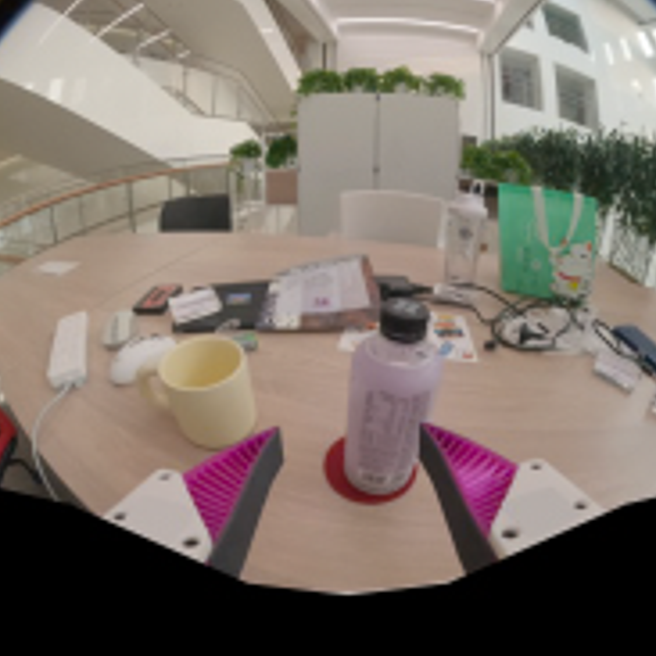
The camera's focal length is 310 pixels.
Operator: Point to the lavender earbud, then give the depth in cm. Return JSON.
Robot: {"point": null, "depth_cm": null}
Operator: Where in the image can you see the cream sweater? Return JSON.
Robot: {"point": null}
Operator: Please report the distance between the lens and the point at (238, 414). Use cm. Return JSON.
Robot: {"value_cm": 29.5}
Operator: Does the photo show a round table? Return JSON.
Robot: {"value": true}
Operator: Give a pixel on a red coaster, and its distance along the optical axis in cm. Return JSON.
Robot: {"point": [338, 474], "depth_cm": 27.5}
